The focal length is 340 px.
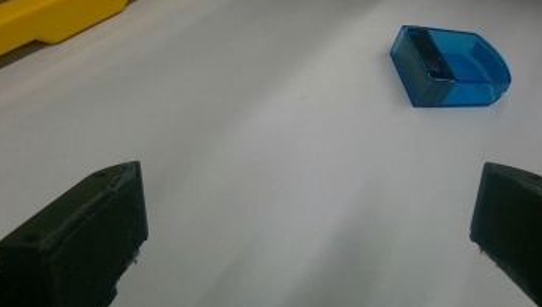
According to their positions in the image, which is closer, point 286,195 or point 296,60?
point 286,195

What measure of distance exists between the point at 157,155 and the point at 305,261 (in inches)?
3.32

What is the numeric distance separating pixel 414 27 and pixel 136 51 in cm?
17.1

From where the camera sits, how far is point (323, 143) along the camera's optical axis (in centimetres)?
17.8

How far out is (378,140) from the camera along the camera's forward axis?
184 mm

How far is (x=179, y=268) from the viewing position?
13.5cm

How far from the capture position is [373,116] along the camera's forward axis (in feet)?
0.64

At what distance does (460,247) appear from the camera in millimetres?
151

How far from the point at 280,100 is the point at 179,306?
116mm

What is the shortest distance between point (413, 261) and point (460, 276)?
0.02 m

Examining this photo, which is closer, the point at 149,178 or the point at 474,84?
the point at 149,178

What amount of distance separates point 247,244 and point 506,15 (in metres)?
0.29

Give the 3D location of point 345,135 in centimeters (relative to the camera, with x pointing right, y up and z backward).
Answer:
(4.0, 1.0, -18.3)

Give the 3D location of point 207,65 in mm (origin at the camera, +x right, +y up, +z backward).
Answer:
(-38, 52, -205)

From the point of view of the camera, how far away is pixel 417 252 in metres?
0.15

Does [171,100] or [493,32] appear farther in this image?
[493,32]

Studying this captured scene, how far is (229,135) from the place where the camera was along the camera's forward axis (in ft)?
0.58

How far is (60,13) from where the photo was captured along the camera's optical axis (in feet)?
0.64

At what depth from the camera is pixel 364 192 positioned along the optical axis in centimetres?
16.3

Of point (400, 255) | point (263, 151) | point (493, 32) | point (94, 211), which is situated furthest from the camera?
point (493, 32)

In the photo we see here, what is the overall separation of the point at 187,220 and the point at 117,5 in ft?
0.51

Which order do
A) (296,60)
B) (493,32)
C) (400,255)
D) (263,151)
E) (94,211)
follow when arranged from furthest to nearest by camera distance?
(493,32), (296,60), (263,151), (400,255), (94,211)

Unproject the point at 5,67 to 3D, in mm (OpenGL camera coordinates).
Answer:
(-145, 47, -189)
